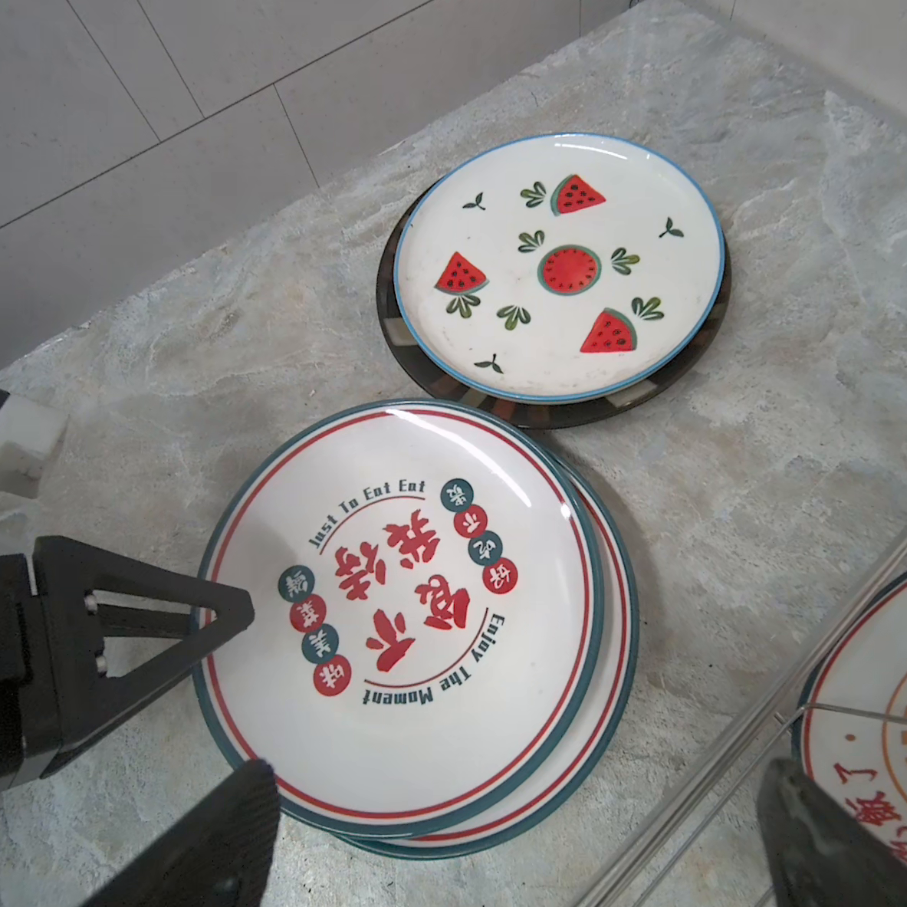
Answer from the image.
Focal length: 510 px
how far forward along the gripper's axis is the dark-rimmed plate near (590, 415) relative to the finger tips
Roughly is fine.
about 21 cm
Which direction, left or right, aligns the end effector with the dark-rimmed plate near (590, 415)?
right
